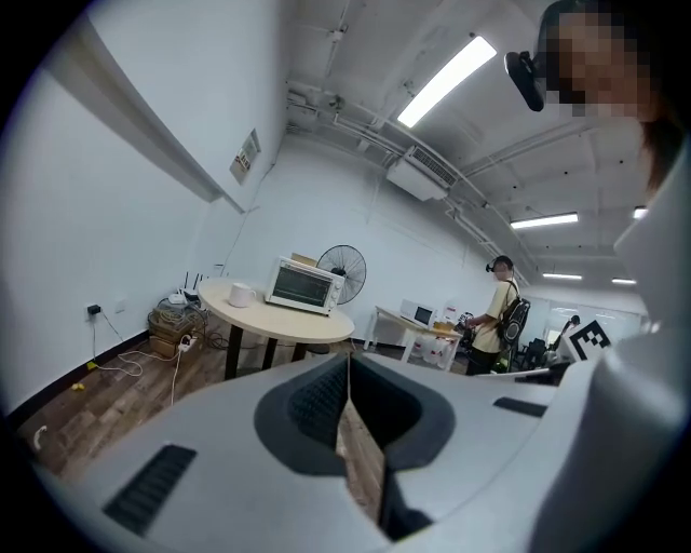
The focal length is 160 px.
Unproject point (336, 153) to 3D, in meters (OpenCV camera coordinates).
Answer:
(-0.133, -1.998, 2.280)

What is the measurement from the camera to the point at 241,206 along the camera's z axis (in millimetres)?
1749

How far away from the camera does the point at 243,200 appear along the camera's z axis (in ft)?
5.709

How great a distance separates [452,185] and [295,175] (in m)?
2.379

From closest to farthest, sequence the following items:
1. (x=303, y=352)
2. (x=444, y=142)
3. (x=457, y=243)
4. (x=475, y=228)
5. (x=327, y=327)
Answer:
(x=327, y=327) → (x=303, y=352) → (x=444, y=142) → (x=475, y=228) → (x=457, y=243)

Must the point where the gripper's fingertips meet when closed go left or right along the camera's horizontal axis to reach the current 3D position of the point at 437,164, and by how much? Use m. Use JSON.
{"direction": "right", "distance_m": 1.290}

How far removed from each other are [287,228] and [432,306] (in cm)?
300.5

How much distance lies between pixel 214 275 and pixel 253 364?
123.4 centimetres

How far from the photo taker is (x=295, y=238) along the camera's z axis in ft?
7.341

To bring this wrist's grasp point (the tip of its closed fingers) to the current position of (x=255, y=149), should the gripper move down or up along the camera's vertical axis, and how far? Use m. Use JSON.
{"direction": "up", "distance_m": 1.537}

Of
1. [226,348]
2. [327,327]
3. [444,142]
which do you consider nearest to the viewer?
[327,327]

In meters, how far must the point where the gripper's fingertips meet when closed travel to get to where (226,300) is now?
0.747

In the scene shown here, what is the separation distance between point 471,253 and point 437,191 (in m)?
2.036

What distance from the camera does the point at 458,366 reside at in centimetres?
245.5

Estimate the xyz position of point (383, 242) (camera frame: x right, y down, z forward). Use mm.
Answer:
(652, -570, 2633)

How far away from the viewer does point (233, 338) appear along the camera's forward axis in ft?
2.677

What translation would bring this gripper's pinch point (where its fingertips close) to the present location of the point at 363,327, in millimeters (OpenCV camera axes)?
(307, 807, 2548)

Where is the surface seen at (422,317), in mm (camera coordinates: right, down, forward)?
(886, 458, 1719)

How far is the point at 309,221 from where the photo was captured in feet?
7.467

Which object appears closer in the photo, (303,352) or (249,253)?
(303,352)

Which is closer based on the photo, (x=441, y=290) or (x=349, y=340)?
(x=349, y=340)

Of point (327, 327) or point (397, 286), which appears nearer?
point (327, 327)

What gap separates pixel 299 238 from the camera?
2.253m

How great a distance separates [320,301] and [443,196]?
8.610ft

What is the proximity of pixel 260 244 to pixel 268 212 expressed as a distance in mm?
474

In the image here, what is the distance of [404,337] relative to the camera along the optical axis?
2937 millimetres

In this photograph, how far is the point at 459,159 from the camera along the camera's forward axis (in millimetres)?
1950
